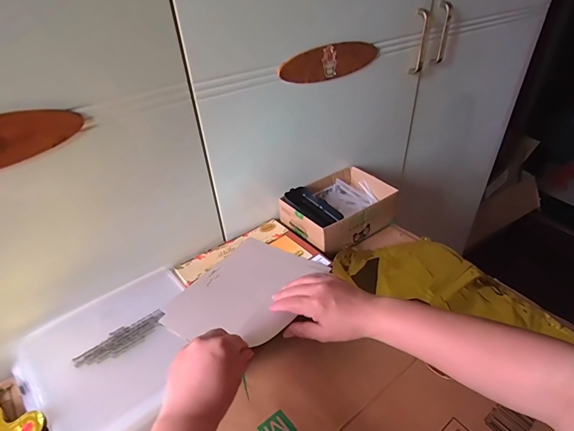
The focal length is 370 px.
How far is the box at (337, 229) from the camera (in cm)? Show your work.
Edge pixels: (295, 233), (394, 187)
Real size ≈ 20.2 cm
Apparent size = √((394 - 295)² + (233 - 187)²) = 109 px
Depth = focal length × real size / apparent size = 370 × 20.2 / 109 = 68.6 cm
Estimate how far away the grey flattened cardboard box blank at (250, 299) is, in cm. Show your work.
Edge pixels: (161, 323), (328, 268)
Real size ≈ 25.6 cm
Apparent size = √((328 - 161)² + (323 - 268)²) = 176 px
Depth = focal length × real size / apparent size = 370 × 25.6 / 176 = 53.8 cm
